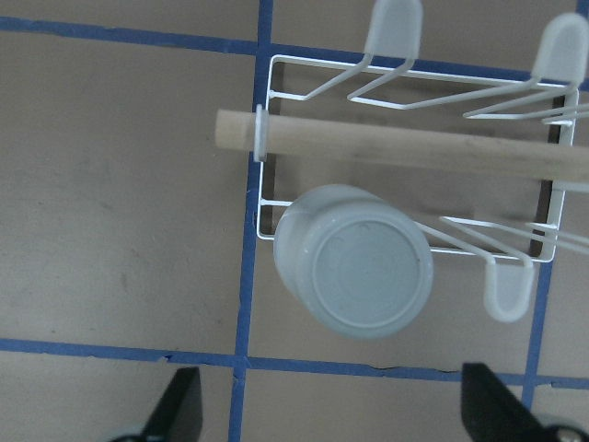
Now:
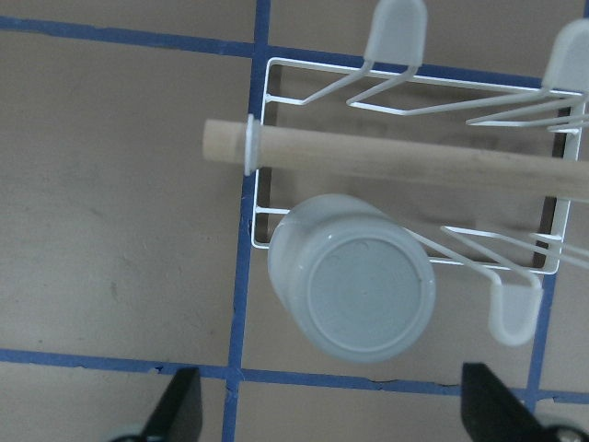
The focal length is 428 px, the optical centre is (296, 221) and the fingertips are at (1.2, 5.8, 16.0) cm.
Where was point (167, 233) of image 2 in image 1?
[175, 225]
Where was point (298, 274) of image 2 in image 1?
[304, 258]
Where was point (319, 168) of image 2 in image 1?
[323, 155]
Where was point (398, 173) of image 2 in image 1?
[396, 158]
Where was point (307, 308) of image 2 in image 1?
[313, 288]
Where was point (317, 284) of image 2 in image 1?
[321, 264]
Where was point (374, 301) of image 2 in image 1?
[375, 281]
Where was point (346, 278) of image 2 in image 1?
[349, 259]
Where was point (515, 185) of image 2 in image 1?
[507, 170]
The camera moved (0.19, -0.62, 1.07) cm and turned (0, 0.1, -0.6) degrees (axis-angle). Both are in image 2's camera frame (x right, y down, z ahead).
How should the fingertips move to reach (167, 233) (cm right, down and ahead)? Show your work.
In image 1: (175, 225)
Lens distortion: small
Corrected for the turn = (175, 225) rotated by (0, -0.1, 0.6) degrees = (174, 224)
Parallax in y = 224 - 233 = -9 px, too small to triangulate
Depth by eye ~ 31.5 cm
Right of the camera = (x - centre x) * depth / focal length = (167 - 296) * 31.5 / 428 = -9.5 cm
Down from the camera = (y - centre y) * depth / focal length = (233 - 221) * 31.5 / 428 = 0.9 cm
Offset = (right, down, depth) - fingertips = (-9.5, 0.9, 31.5) - (1.2, 5.8, 16.0) = (-10.7, -4.9, 15.5) cm
Is that point where the fingertips would close? no
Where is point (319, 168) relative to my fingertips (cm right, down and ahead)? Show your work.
In image 1: (323, 155)
Lens distortion: small
Corrected for the turn = (323, 155) rotated by (0, -0.1, 0.6) degrees = (323, 155)
Parallax in y = 155 - 168 = -13 px
Pixels from centre = 155 - 221 = -66 px
Depth = (focal length * move down - pixels from centre * move ahead) / parallax = (428 * (-0.62) - (-66) * 1.07) / (-13) = (-265.36 - (-70.62)) / (-13) = -194.74 / (-13) = 15.0 cm
Right of the camera = (x - centre x) * depth / focal length = (319 - 296) * 15.0 / 428 = 0.8 cm
Down from the camera = (y - centre y) * depth / focal length = (168 - 221) * 15.0 / 428 = -1.9 cm
Offset = (right, down, depth) - fingertips = (0.8, -1.9, 15.0) - (1.2, 5.8, 16.0) = (-0.4, -7.7, -1.0) cm
Is that point where the fingertips would close? no
